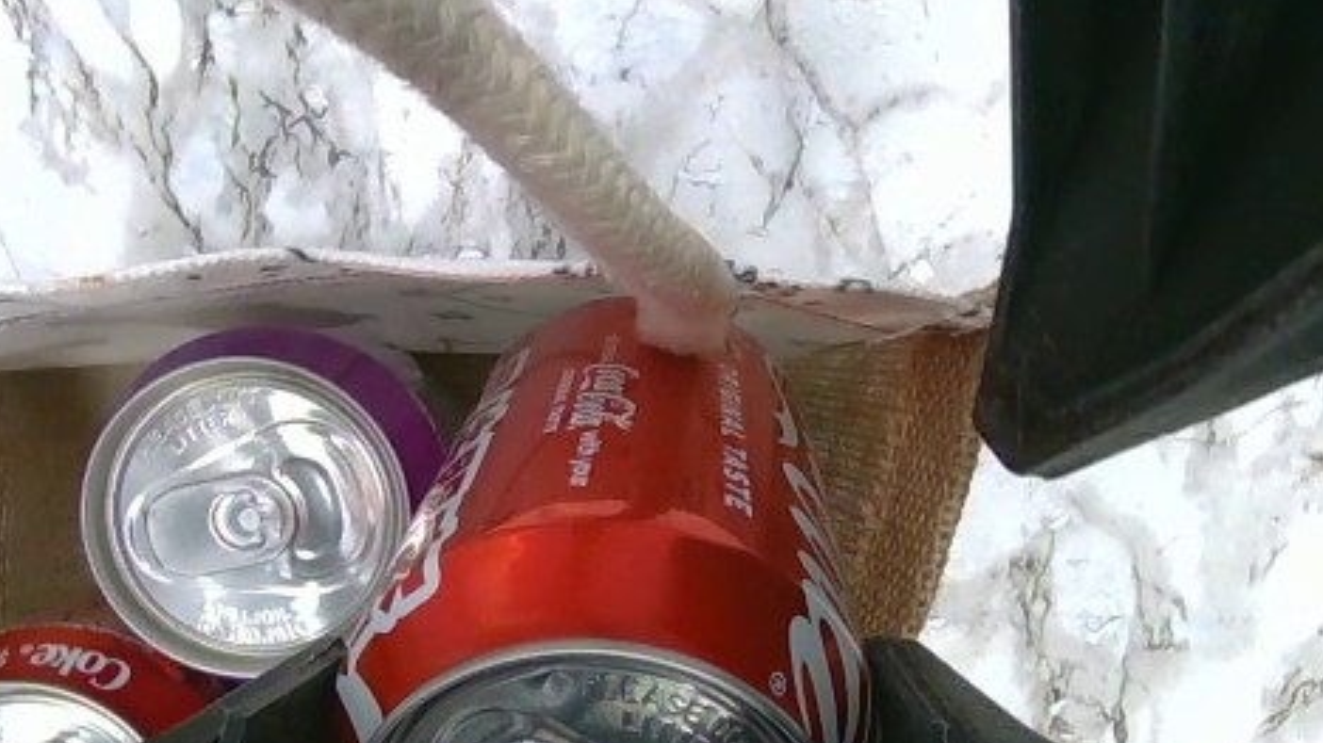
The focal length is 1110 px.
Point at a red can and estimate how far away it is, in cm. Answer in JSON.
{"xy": [609, 682], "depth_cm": 10.9}
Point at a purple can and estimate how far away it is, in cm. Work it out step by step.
Pixel: (255, 478)
Opposite edges: (170, 653), (328, 337)
Size in the image = sqrt((328 - 170)^2 + (653 - 337)^2) = 353 px
Real size ≈ 6.0 cm
Distance = focal length * real size / size in the image = 1110 * 6.0 / 353 = 18.9 cm
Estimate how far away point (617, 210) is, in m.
0.117
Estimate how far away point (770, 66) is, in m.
0.295
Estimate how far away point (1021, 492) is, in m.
0.317
